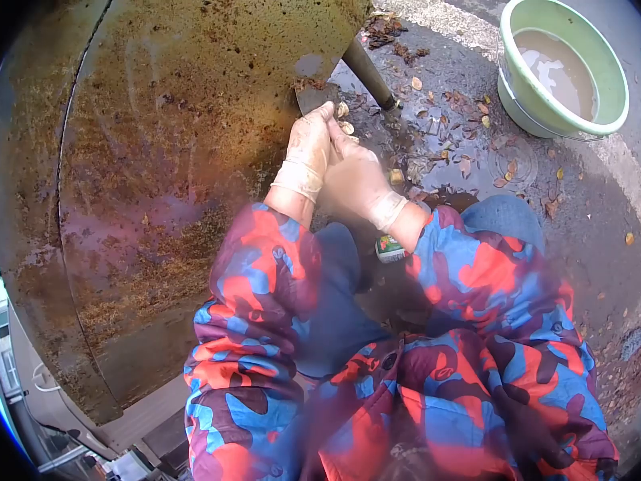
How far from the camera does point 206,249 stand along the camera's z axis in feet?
1.003

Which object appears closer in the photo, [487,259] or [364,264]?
[487,259]

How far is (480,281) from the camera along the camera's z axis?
220mm

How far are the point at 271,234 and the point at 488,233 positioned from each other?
0.804 ft

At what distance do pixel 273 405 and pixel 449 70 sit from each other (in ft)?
2.765

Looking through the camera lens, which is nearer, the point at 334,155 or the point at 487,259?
the point at 487,259

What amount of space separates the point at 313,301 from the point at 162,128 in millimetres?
239

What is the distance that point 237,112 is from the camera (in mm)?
220

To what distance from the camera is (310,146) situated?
0.867 feet

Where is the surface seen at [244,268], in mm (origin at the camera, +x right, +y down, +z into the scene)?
(-81, 29, 250)

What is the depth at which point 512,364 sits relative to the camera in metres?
0.146

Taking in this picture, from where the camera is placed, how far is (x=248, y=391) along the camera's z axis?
0.630 feet

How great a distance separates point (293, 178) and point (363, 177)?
80mm

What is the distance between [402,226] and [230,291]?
0.199 metres

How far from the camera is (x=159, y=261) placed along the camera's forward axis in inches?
9.44

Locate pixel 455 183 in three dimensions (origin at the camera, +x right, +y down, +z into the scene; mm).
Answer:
(375, -160, 594)

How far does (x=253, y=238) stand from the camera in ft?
0.834

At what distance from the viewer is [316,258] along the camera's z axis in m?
0.276

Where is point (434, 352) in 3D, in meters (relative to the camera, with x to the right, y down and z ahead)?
(0.111, 0.111, 0.205)

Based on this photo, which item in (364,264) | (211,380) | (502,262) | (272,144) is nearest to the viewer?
(211,380)

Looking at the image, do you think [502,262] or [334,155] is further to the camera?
[334,155]

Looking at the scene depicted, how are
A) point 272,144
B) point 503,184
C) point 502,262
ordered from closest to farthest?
point 502,262, point 272,144, point 503,184

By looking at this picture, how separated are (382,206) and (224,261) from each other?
190mm
